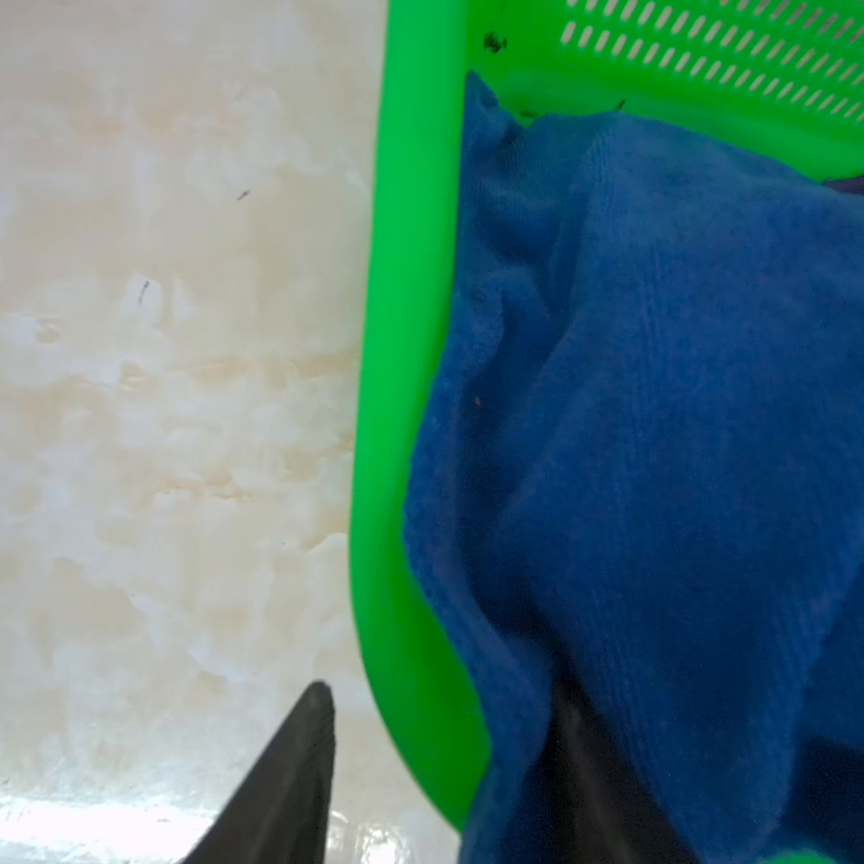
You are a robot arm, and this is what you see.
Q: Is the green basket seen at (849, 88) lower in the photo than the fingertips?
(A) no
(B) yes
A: A
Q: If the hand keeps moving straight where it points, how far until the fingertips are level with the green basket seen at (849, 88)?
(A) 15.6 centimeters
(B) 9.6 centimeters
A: A
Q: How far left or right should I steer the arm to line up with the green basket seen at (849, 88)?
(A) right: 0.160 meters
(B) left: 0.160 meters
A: A
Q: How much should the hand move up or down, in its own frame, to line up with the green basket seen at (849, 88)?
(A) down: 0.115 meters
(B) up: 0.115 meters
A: B
